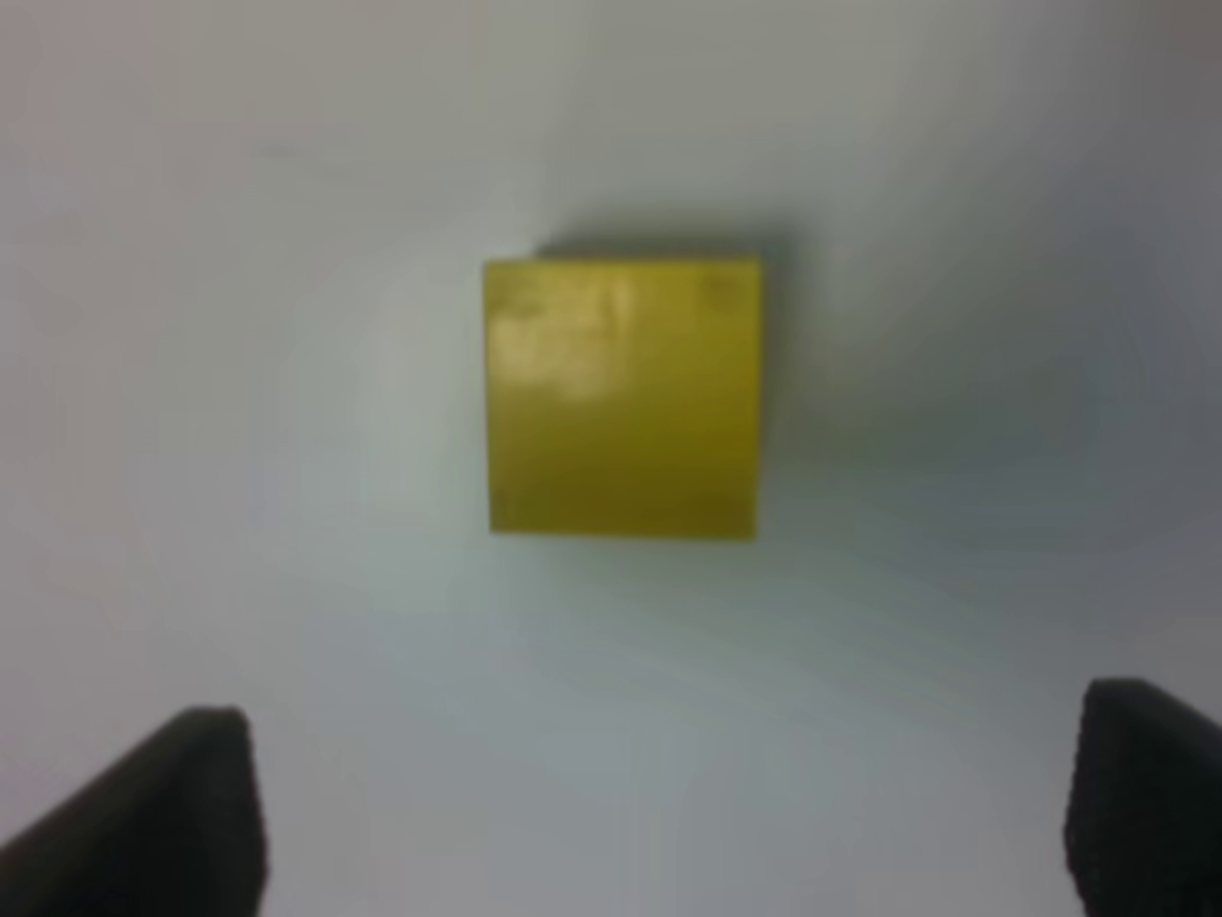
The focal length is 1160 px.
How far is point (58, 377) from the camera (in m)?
0.212
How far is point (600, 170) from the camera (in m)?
0.200
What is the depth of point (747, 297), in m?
0.164
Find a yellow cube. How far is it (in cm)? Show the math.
Position in the image: (625, 400)
Endpoints: (623, 258), (623, 535)
Apparent size = 535 - 258 = 277 px
Real size ≈ 4.0 cm
Depth = focal length · real size / apparent size = 1160 · 4.0 / 277 = 16.8 cm
